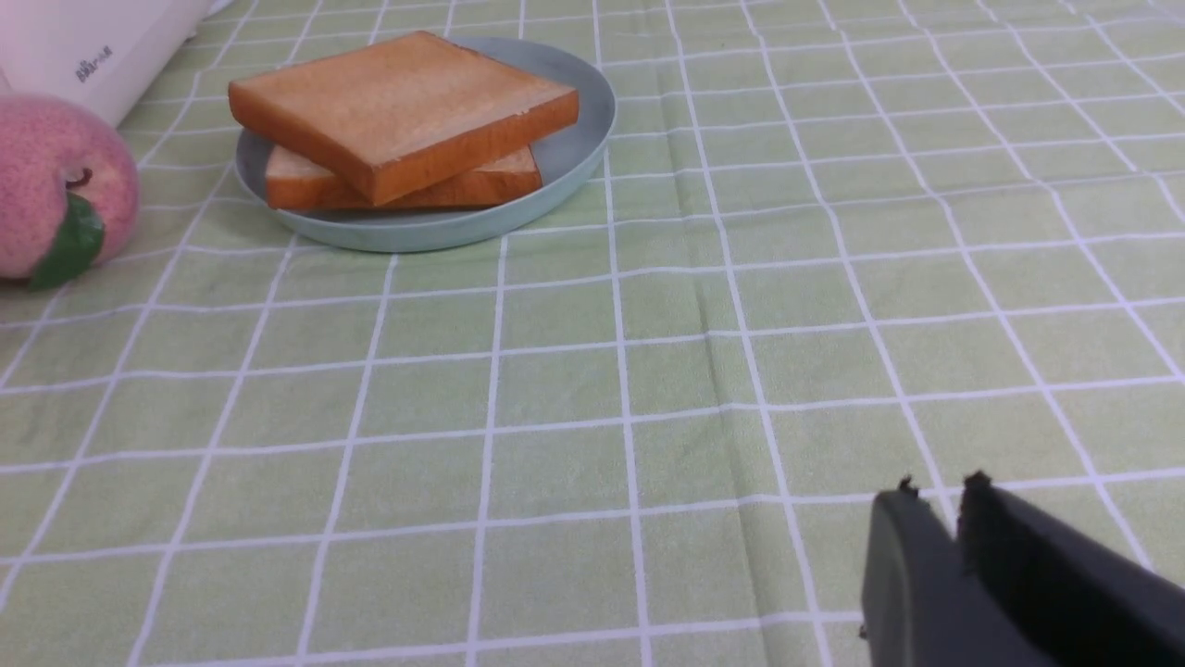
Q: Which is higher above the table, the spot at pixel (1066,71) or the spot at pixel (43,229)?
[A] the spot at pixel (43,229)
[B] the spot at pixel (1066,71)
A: [A]
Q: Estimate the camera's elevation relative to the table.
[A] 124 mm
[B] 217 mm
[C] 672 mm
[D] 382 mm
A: [B]
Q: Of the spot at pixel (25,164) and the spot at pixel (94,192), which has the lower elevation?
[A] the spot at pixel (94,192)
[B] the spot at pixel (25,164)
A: [A]
